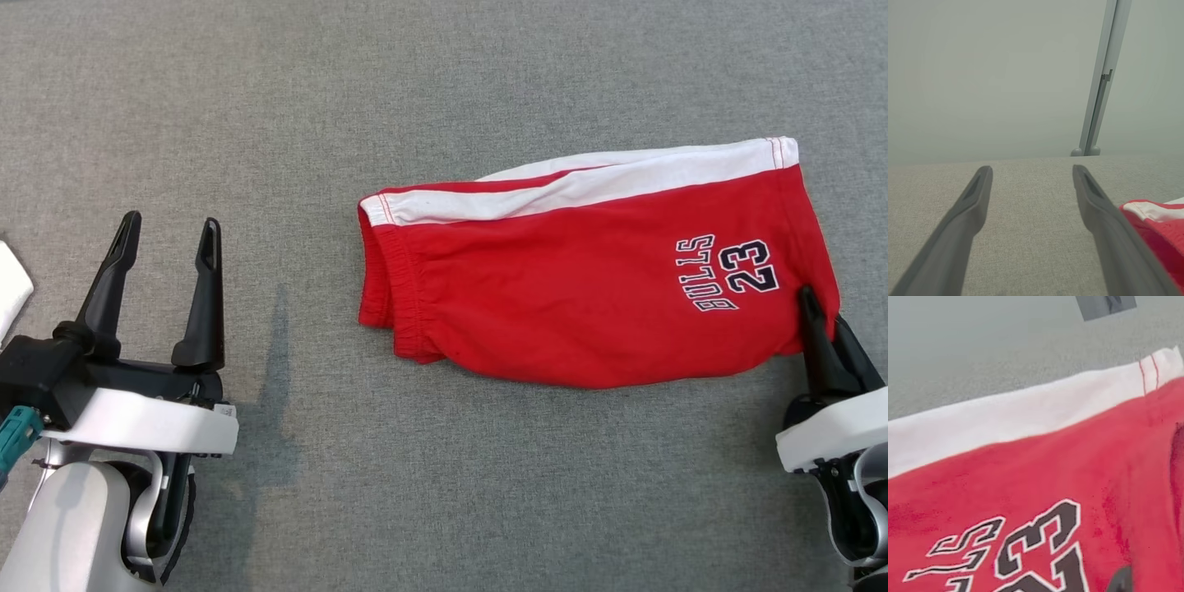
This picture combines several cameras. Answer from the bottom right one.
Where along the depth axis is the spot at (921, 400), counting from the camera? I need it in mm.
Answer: Looks like 296 millimetres.
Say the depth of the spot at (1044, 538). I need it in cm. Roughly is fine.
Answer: Roughly 13 centimetres.
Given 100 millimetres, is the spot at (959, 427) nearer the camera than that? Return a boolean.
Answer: false
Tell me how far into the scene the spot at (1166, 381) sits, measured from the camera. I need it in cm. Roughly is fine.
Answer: It's roughly 17 centimetres from the lens.
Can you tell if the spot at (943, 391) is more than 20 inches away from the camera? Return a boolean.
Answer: false
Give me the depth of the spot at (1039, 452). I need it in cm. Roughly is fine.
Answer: That's 17 centimetres.
